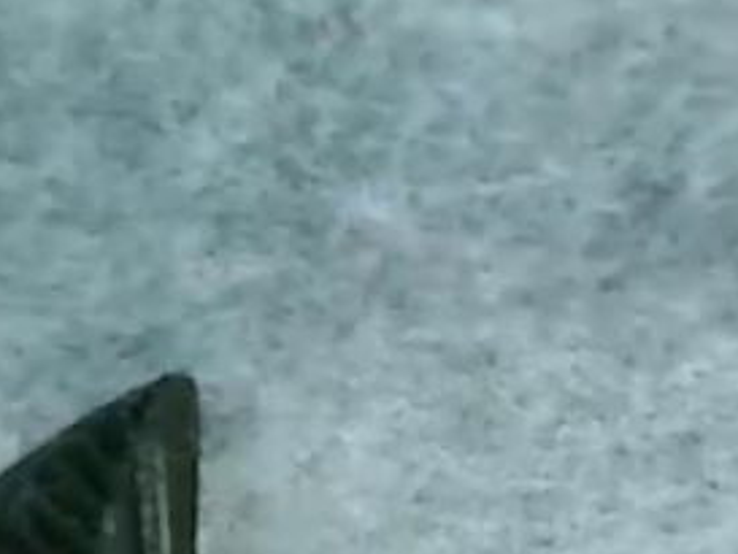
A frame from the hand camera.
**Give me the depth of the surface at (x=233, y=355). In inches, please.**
~4.8 in

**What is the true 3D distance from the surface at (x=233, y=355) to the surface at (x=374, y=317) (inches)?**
~0.6 in

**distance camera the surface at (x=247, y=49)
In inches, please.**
~4.2 in

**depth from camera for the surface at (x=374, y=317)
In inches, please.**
~4.7 in

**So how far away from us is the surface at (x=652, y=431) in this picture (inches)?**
~5.0 in

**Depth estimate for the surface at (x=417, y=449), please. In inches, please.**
~5.0 in

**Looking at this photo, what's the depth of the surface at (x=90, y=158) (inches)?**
~4.4 in

